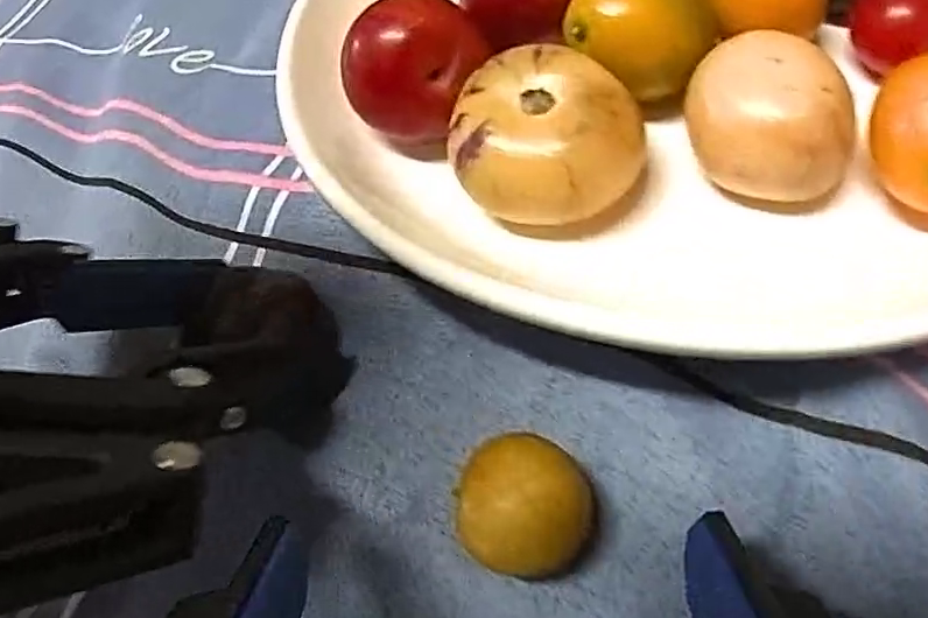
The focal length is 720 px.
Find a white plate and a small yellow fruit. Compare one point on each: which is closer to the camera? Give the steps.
White plate: at (700, 274), depth ≈ 15.8 cm
Small yellow fruit: at (525, 496), depth ≈ 12.9 cm
Compare the depths: 12.9 < 15.8
Closer to the camera: small yellow fruit
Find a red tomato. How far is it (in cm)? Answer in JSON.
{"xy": [894, 21], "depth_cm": 15.8}
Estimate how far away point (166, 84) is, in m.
0.26
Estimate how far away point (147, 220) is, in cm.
22.0
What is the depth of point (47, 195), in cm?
24.6
